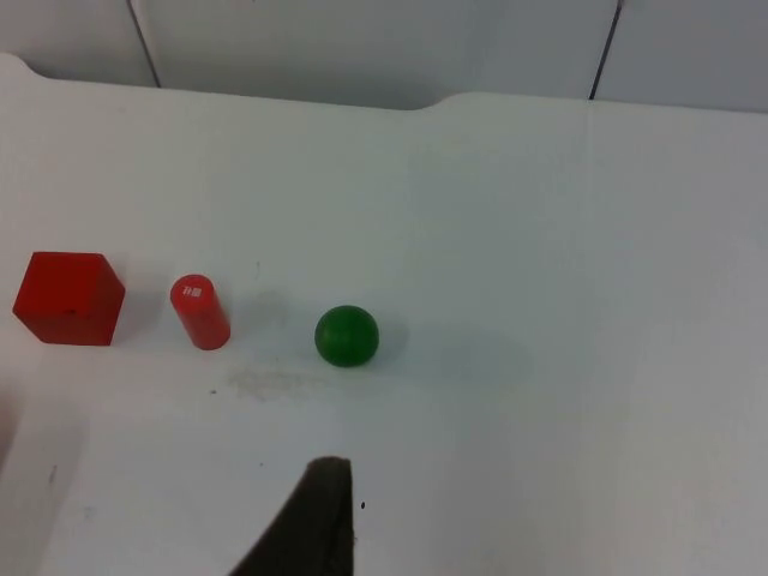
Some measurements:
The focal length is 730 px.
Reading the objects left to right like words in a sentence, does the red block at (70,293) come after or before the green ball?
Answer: Before.
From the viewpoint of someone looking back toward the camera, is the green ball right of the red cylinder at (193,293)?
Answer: No.
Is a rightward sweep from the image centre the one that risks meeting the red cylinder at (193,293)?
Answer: No.
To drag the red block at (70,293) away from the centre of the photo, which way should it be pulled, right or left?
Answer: Left.
